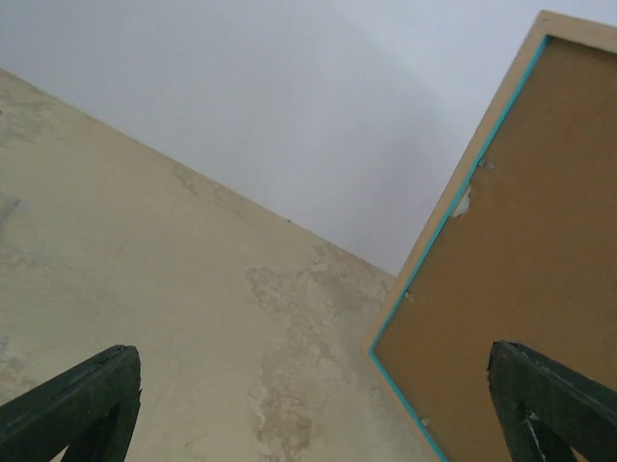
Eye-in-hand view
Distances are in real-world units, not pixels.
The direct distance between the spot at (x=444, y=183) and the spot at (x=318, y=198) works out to 23.1 cm.
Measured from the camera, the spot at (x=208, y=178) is 65.9 cm away.
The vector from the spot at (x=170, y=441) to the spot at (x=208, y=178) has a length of 42.3 cm.
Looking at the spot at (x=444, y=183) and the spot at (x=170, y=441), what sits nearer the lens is the spot at (x=170, y=441).
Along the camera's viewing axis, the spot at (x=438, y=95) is 56.9 cm out.
